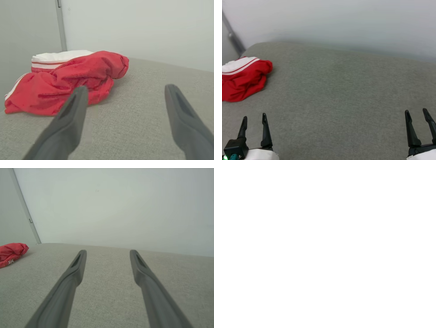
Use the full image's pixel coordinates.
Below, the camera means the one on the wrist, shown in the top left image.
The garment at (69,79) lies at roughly 13 inches from the camera.
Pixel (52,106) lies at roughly 13 inches from the camera.
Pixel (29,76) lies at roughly 15 inches from the camera.
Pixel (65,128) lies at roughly 3 inches from the camera.
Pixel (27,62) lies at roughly 29 inches from the camera.
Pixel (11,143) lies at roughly 12 inches from the camera.
